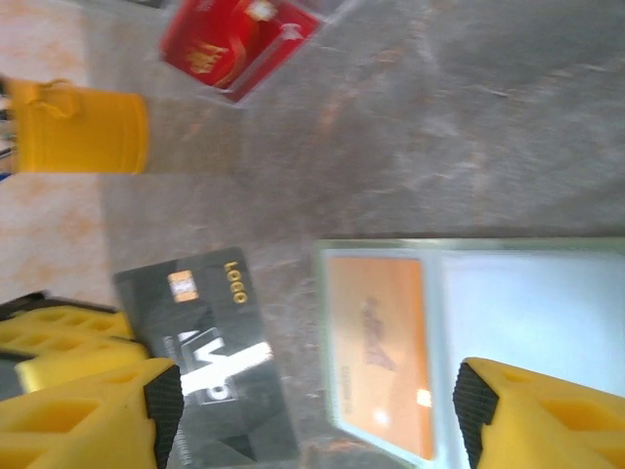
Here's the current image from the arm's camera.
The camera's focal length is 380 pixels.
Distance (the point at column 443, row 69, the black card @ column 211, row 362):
143 millimetres.
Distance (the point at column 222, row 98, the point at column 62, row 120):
189 millimetres.
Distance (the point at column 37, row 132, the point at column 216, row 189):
193 millimetres.
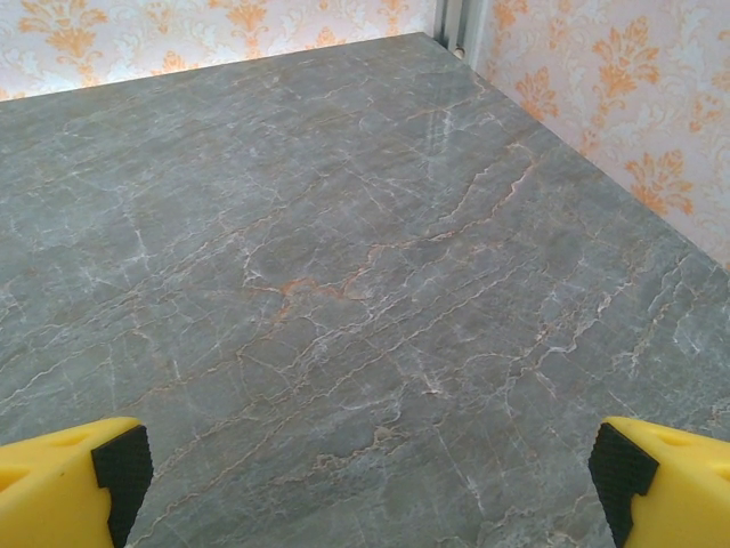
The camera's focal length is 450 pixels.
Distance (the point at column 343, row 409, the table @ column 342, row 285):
62 millimetres.
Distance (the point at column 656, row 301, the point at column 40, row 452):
234 millimetres.
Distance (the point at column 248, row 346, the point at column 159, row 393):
39 millimetres.
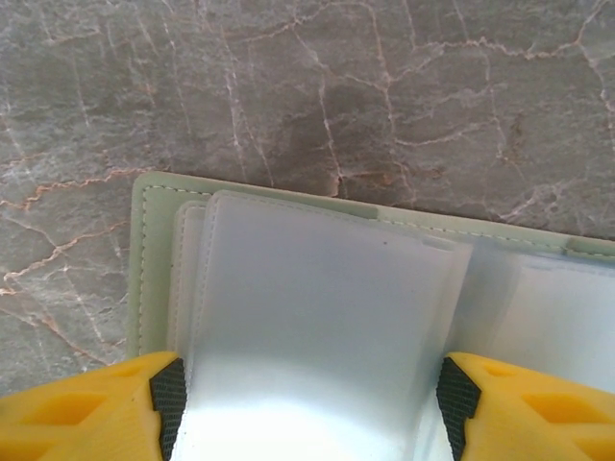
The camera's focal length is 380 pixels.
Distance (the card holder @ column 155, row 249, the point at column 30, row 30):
59 millimetres.
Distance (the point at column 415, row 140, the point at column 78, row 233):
88 millimetres.
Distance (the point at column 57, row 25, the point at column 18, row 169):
37 millimetres.
